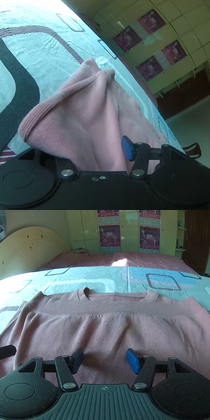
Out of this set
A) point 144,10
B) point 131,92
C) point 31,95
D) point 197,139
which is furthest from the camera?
point 197,139

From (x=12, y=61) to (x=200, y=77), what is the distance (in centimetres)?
367.6

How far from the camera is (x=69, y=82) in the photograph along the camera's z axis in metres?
0.170

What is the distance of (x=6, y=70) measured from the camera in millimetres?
104

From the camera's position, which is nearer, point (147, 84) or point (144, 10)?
point (144, 10)

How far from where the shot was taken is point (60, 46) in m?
0.221

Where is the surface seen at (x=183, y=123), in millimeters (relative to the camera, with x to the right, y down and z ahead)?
(2264, 516, 2902)

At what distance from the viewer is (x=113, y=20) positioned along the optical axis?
1968 millimetres

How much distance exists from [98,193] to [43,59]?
0.191 metres

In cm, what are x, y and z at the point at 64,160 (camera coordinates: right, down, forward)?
(-2.7, 3.7, 7.1)

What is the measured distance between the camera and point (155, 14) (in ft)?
5.525

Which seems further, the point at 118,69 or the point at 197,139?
the point at 197,139

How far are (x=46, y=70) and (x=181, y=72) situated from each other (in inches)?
108.81

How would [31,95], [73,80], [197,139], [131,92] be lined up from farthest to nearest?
[197,139], [131,92], [73,80], [31,95]

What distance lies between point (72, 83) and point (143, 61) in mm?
2441

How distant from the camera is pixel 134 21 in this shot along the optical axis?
1893mm

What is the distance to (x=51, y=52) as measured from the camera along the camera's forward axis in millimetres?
186

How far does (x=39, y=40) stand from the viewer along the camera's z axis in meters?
0.176

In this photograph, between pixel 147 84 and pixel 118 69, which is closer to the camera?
pixel 118 69

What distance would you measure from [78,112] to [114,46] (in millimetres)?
2434

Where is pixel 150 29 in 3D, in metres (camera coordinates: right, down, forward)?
(0.874, -1.482, 1.895)

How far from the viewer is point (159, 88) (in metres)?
2.529

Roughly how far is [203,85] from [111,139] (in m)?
3.747
